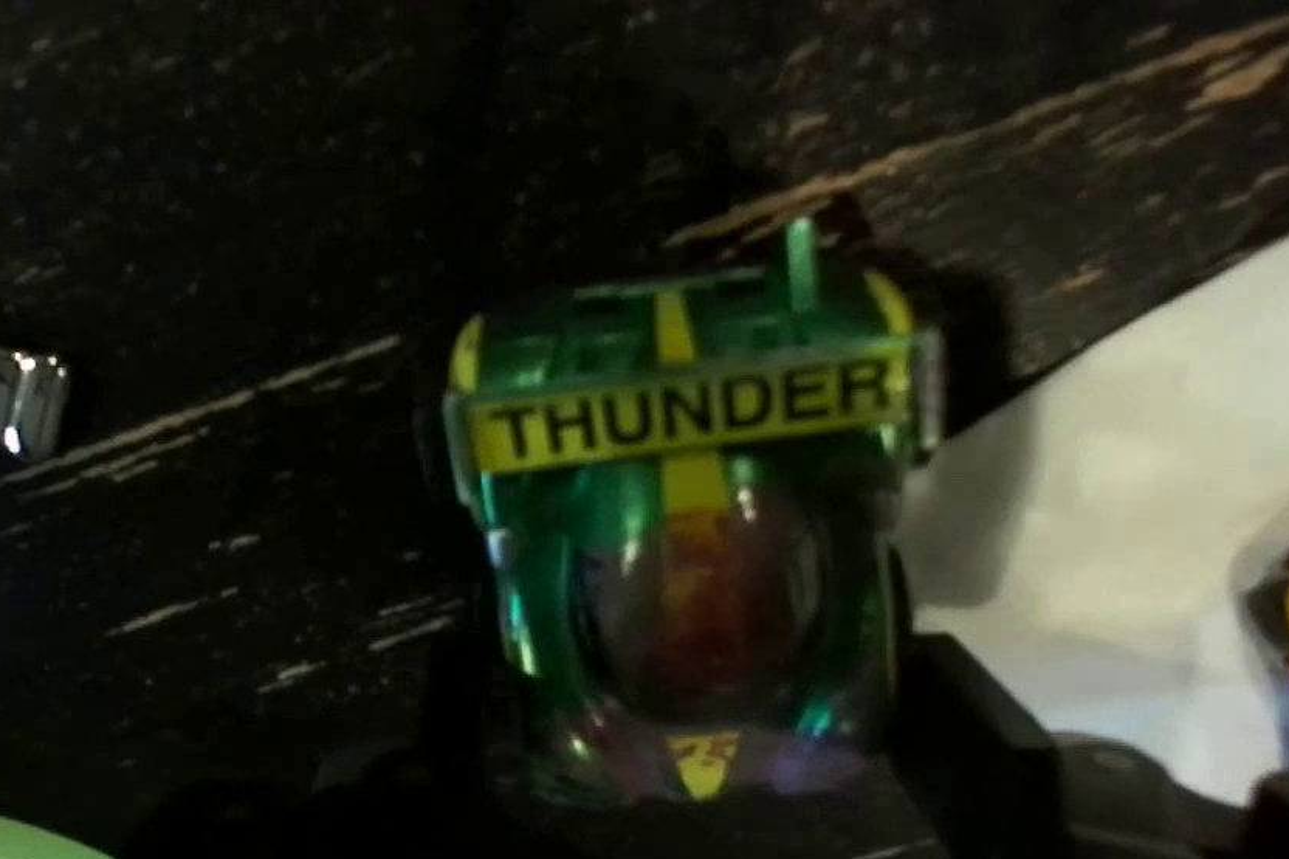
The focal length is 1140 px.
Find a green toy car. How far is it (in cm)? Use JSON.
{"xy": [690, 416], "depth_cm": 13.0}
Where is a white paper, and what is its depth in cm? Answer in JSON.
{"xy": [1282, 385], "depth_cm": 15.4}
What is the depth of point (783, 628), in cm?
13.6
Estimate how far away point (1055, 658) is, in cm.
17.3
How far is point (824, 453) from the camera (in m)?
0.13
